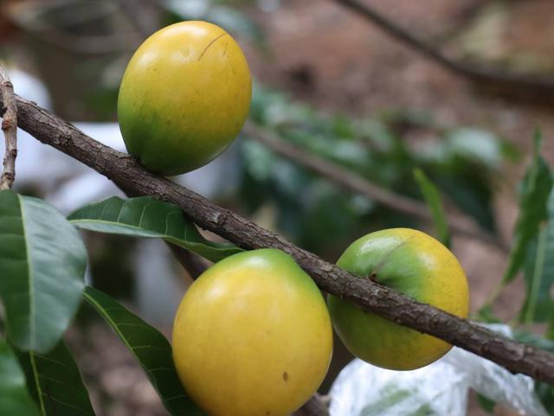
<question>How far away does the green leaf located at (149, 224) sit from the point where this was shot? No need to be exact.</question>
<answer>44 centimeters</answer>
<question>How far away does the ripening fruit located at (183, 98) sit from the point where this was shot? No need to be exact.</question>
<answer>45 centimeters</answer>
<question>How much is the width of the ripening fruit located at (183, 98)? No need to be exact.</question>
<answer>6 centimeters</answer>
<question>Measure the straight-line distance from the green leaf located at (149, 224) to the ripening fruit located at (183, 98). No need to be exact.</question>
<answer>6 centimeters</answer>
